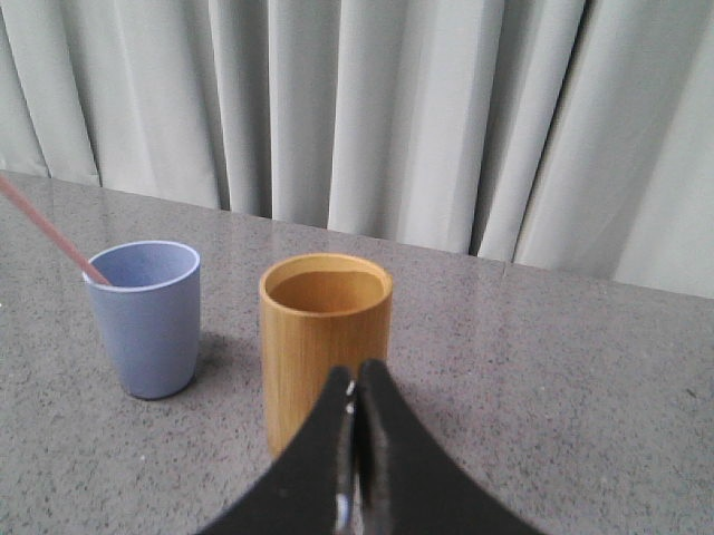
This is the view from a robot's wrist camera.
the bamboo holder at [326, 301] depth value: 38.0 centimeters
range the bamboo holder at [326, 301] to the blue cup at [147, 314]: 12.0 centimeters
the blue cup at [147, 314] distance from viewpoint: 37.1 centimeters
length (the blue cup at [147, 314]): 11.8 centimeters
